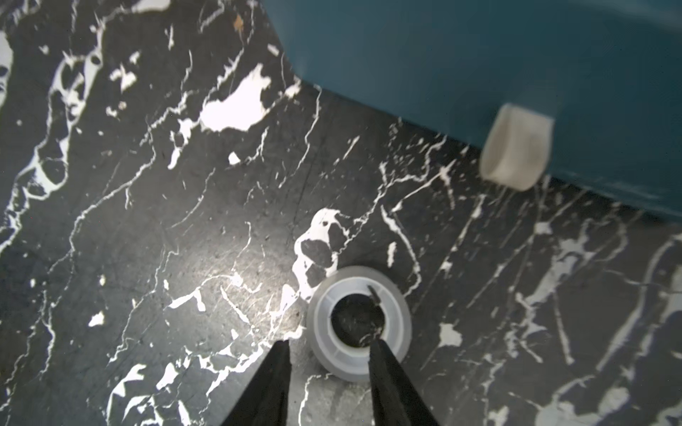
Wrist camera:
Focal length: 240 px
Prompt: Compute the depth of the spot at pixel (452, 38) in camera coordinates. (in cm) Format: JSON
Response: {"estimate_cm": 6.2}

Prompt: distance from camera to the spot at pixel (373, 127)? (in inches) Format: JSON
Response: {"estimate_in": 4.7}

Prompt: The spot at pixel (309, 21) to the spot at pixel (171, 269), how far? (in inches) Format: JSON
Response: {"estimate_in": 4.9}

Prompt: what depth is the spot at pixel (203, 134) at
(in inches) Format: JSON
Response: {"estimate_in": 5.0}

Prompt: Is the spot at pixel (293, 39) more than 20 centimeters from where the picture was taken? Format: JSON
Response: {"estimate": false}

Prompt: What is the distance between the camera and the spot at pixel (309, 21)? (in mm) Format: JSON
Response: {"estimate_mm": 77}

